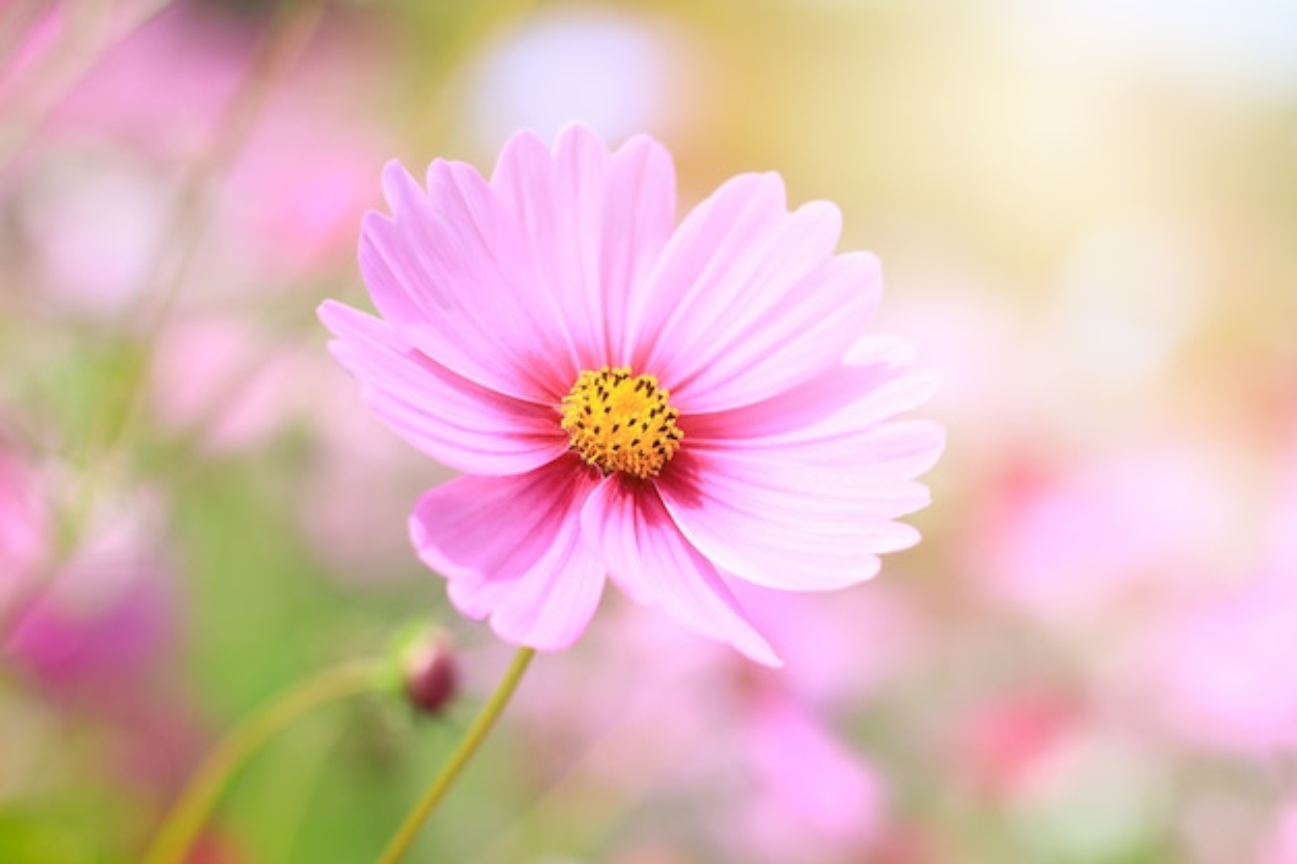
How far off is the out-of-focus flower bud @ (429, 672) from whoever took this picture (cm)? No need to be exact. about 31 centimetres
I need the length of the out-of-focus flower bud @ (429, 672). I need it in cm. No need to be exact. about 1 centimetre
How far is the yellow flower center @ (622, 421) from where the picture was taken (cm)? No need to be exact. about 28 centimetres
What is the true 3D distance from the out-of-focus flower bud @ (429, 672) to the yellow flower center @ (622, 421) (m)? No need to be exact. about 0.05 metres
